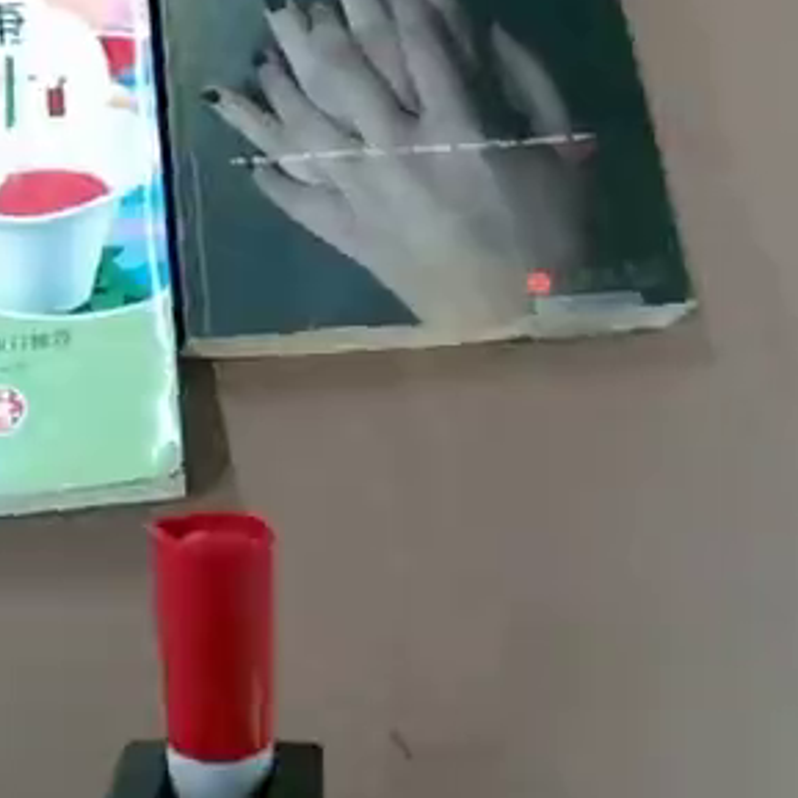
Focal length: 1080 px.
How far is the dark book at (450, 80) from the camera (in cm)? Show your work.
True size ~ 16.1 cm
Edges: (169, 103), (637, 66)
Size in pixels = sqrt((637 - 169)**2 + (103 - 66)**2) = 469 px
Distance from the camera = focal length * true size / size in pixels = 1080 * 16.1 / 469 = 37.1 cm
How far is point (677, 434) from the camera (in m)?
0.336
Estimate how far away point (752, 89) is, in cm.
38.0
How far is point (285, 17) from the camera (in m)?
0.372
